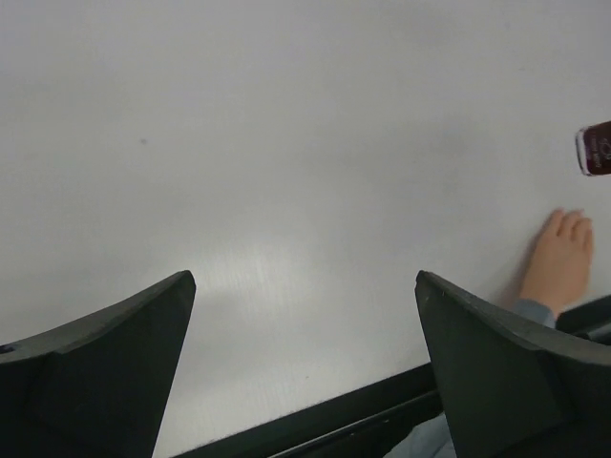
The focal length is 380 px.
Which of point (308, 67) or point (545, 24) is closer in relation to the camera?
point (308, 67)

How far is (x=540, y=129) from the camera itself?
52.2 centimetres

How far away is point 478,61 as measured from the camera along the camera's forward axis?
493mm

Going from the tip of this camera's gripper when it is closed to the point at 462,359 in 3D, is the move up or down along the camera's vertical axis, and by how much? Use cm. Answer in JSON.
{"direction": "down", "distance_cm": 1.8}

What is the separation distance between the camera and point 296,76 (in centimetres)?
39.0

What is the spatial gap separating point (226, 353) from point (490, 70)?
0.486m

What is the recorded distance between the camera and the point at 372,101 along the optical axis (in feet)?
1.383

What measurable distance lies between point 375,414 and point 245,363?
146mm

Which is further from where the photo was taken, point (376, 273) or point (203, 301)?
point (376, 273)

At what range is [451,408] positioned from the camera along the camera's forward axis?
0.369 ft

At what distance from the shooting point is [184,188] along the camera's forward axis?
33.6cm

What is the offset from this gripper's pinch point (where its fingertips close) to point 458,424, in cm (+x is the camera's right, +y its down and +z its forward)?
(4.5, 3.7, -4.2)

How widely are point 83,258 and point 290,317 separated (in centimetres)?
18.4

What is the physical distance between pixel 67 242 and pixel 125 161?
82 millimetres

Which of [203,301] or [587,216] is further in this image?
[587,216]

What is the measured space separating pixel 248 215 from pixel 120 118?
0.455 feet

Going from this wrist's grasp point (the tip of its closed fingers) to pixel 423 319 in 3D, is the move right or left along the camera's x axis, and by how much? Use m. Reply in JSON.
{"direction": "right", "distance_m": 0.045}

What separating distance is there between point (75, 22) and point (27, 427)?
1.211 feet

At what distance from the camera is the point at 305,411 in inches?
13.82

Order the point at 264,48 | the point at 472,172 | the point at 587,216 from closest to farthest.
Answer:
the point at 264,48 < the point at 472,172 < the point at 587,216

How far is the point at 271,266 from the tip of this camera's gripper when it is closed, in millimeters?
209

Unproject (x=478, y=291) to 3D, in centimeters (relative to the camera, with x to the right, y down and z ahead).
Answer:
(20.4, 6.7, 44.4)

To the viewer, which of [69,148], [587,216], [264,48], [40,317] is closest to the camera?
[40,317]

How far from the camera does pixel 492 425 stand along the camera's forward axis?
0.289 ft

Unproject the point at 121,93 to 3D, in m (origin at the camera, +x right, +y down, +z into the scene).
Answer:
(-0.163, -0.124, 0.326)

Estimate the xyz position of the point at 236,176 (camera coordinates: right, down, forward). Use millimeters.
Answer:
(-67, -55, 354)

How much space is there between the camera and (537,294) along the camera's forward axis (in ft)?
1.392
